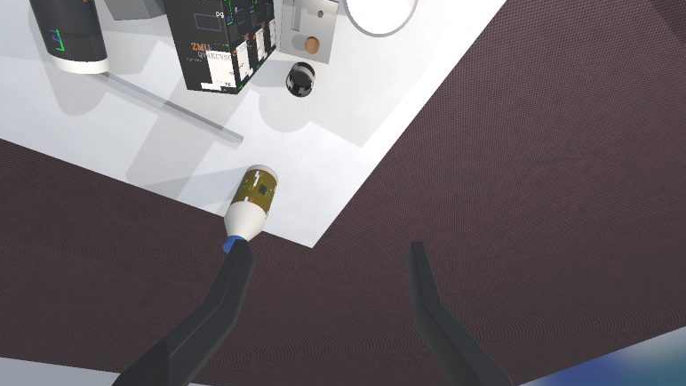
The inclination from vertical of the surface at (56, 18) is 74°.
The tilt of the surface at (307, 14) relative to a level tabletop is 0°.
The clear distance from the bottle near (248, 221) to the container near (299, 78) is 16 centimeters.
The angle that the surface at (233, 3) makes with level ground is 90°.
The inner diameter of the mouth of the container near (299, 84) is 3 centimeters.
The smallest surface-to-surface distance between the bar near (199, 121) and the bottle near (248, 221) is 5 centimeters.
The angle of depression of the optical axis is 51°.
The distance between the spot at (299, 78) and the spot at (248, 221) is 22 centimeters.
